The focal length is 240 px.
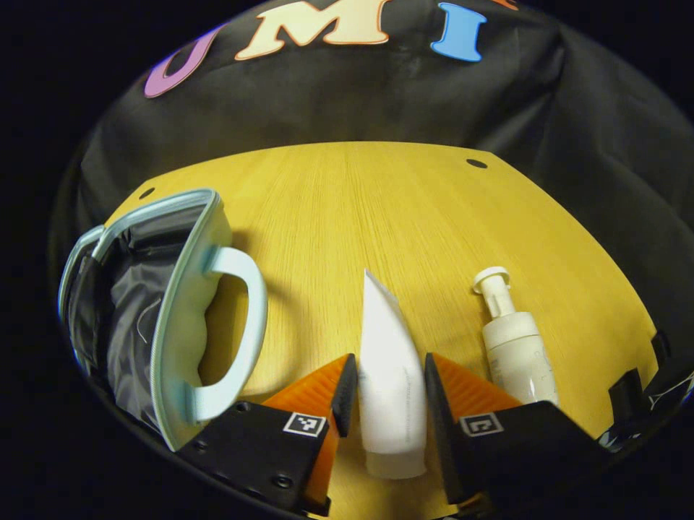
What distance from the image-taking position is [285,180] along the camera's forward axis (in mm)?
373

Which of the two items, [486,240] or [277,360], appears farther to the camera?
[486,240]

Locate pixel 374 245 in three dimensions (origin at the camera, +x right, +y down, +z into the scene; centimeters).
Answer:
(2.9, -1.8, 24.6)

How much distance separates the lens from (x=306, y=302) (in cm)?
19.9

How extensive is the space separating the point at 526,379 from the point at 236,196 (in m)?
0.448

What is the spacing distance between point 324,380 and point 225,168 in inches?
21.82

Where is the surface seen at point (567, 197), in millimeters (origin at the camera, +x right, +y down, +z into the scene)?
(705, -247, 470)

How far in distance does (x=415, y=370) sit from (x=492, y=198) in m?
0.335

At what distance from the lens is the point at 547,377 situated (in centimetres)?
8.6

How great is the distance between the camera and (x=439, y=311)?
0.181m

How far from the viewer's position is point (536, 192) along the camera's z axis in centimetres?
33.3

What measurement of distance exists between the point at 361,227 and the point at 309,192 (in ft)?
0.410

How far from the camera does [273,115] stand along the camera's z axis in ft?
1.465

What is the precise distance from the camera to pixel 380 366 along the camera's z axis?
12.0 cm

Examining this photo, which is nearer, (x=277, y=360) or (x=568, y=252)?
(x=277, y=360)

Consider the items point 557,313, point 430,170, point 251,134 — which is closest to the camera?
point 557,313

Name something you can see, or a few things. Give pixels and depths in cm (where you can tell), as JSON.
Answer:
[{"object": "white pump bottle", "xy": [517, 347], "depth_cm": 11.1}, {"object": "light blue suitcase", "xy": [180, 318]}, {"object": "curved handle", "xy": [257, 318], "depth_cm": 12.8}, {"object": "white tube", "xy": [382, 318], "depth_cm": 14.6}, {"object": "wooden table", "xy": [379, 195], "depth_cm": 31.9}]

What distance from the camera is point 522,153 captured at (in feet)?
1.729
